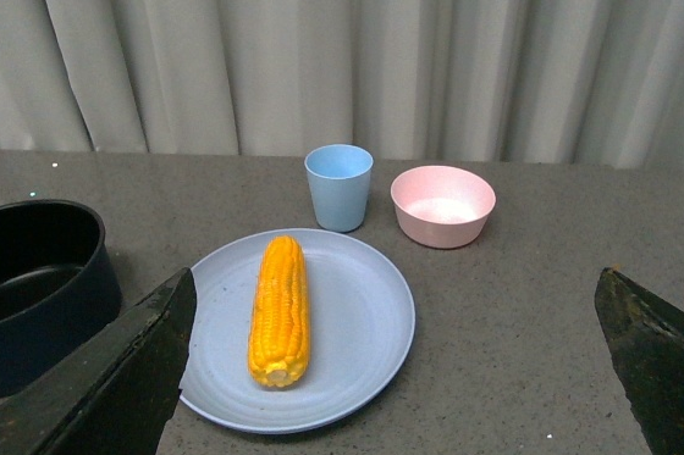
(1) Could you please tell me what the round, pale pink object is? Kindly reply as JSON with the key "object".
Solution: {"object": "bowl"}
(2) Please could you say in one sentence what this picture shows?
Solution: The picture shows a gripper's view of an ear of corn on a plate, with a blue cup, a pink bowl and a dark round container nearby on a grey surface in front of a curtain.
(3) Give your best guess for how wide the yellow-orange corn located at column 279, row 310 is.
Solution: 4.7 centimetres
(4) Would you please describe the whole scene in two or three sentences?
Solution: An ear of yellow-orange corn lies on a pale blue-grey plate on a dark grey surface, with a light blue cup and a pink bowl behind it. A large dark round container is partly visible at the left, and a pale curtain hangs in the background. Two dark gripper fingers reach in from the left and right edges.
